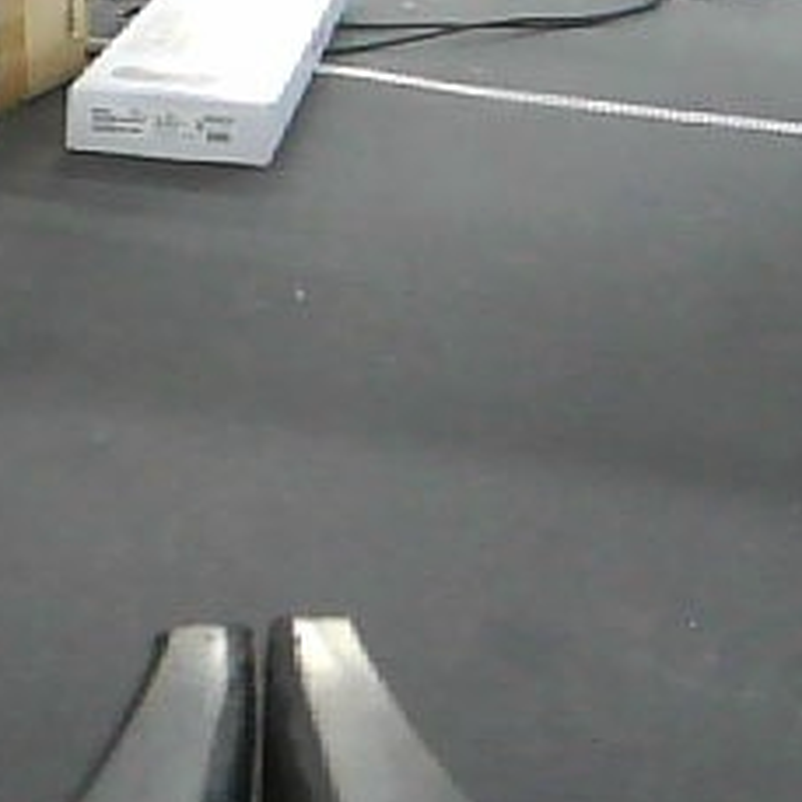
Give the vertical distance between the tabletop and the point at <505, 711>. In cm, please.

0.0 centimetres

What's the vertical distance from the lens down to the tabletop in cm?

34.5 centimetres

